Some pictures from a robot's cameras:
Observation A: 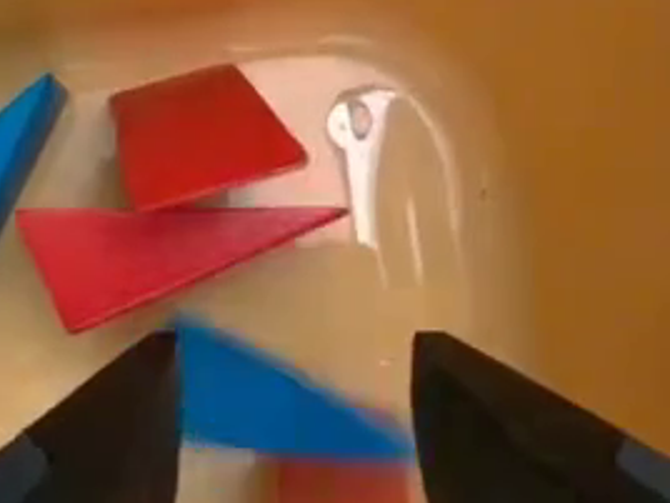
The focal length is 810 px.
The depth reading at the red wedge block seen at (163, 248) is 143 millimeters.
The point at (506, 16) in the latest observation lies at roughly 165 millimeters from the camera.
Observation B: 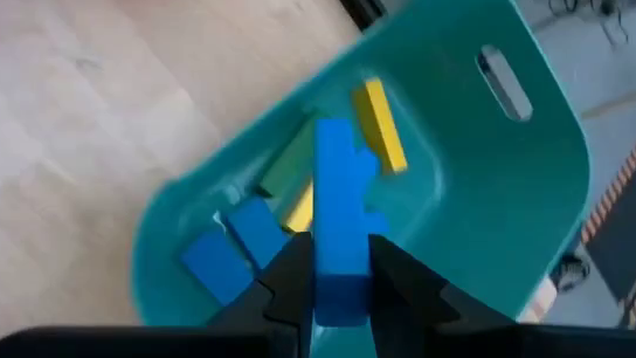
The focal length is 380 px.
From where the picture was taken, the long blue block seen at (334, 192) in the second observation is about 108 millimeters away.
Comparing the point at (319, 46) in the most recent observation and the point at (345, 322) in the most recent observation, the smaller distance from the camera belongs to the point at (345, 322) in the most recent observation.
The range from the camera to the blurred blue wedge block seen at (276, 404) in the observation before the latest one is 157 millimeters.
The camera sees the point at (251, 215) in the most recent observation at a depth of 270 millimeters.
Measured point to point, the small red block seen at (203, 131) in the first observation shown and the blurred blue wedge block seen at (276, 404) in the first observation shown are 54 millimeters apart.
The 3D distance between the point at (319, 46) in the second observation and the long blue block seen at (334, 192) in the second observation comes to 241 millimeters.
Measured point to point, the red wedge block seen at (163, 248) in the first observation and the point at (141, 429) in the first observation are 70 millimeters apart.
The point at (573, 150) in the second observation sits 271 millimeters from the camera.
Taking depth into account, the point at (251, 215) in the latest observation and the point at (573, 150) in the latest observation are 231 millimeters apart.
